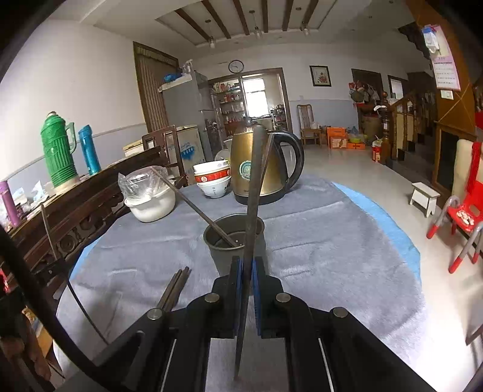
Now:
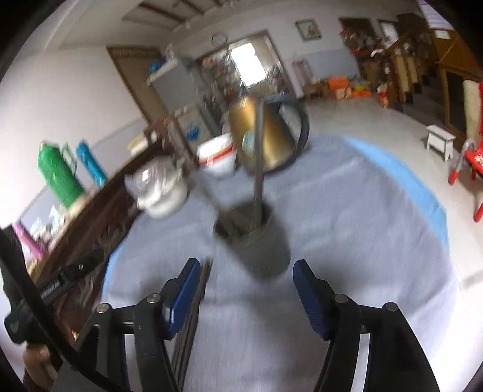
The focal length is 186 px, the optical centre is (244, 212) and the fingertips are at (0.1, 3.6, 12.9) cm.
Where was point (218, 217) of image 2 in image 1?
[209, 228]
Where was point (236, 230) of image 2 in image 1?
[224, 241]
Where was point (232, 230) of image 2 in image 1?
[221, 241]
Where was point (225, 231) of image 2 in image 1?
[213, 241]
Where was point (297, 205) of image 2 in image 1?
[281, 233]
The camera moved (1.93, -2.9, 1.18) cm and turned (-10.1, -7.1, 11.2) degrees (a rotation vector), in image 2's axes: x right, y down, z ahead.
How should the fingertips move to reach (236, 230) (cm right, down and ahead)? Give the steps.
Match in image 1: (224, 241)
Lens distortion: small
Without the rotation = (224, 241) rotated by (10.1, 7.1, -11.2) degrees = (250, 209)
Disparity in y = 209 - 230 = -21 px
Pixels from centre = 209 - 212 = -3 px
Depth = (focal length * move down - pixels from centre * move ahead) / disparity = (186 * (-2.9) - (-3) * 1.18) / (-21) = (-539.4 - (-3.54)) / (-21) = -535.86 / (-21) = 25.5 cm
Right of the camera = (x - centre x) * depth / focal length = (236 - 244) * 25.5 / 186 = -1.1 cm
Down from the camera = (y - centre y) * depth / focal length = (230 - 212) * 25.5 / 186 = 2.5 cm
From the fingertips = (right, down, depth) - fingertips = (-1.1, 2.5, 25.5) - (0.1, 3.6, 12.9) = (-1.2, -1.1, 12.6) cm
Between the fingers? no
